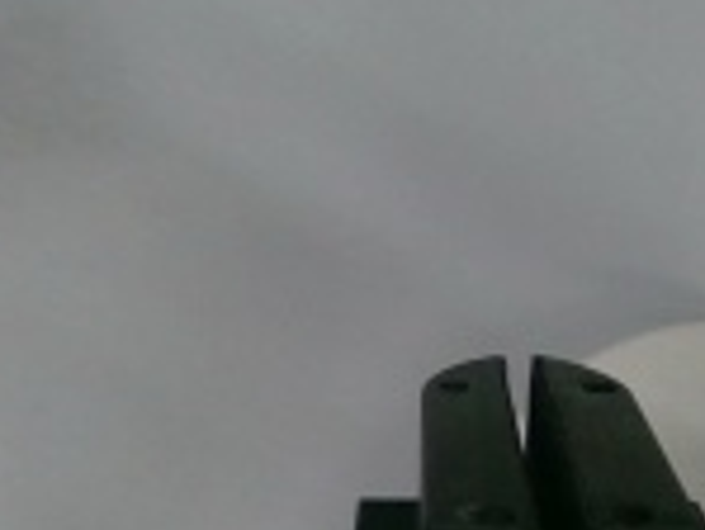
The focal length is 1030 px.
Seen from the camera, of the spot at pixel (674,338) and the spot at pixel (333,295) the further one is the spot at pixel (333,295).
The segment joining the spot at pixel (499,134) and the spot at pixel (376,390) has a length of 6 cm.
Measured point to point, the spot at pixel (612,144) and the spot at pixel (333,295) are 7 cm apart.
The spot at pixel (376,390) sits 19 cm from the camera.
From where the picture was taken, the spot at pixel (499,134) is about 22 cm away.
Along the camera's viewing axis, the spot at pixel (11,281) is 19 cm out.
